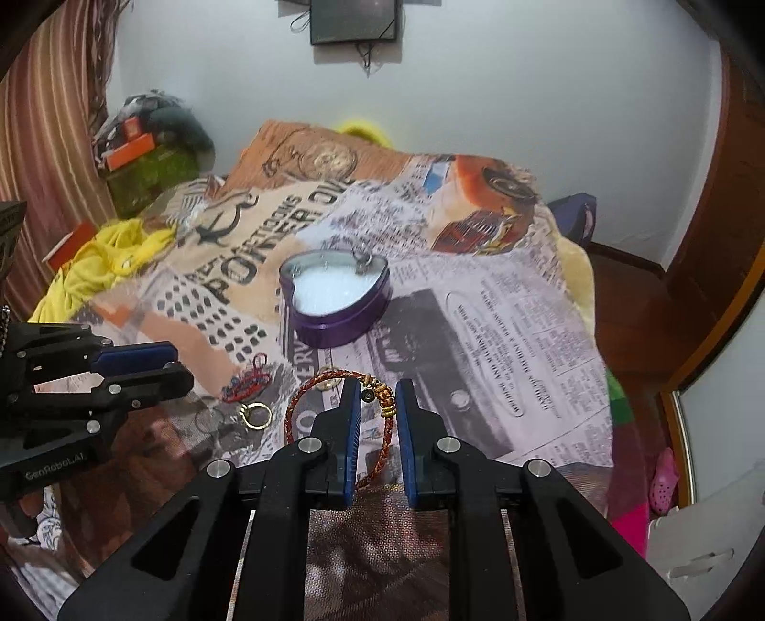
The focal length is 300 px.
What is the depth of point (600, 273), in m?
1.275
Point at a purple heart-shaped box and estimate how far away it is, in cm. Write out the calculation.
Pixel: (335, 268)
Endpoints: (287, 305), (390, 286)
Apparent span = sqrt((390 - 287)^2 + (305 - 286)^2) = 105 px
Physical span: about 8.8 cm
Distance from the camera = focal length * physical span / apparent span = 300 * 8.8 / 105 = 25.1 cm
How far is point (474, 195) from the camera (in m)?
0.544
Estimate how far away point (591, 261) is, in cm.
134.3
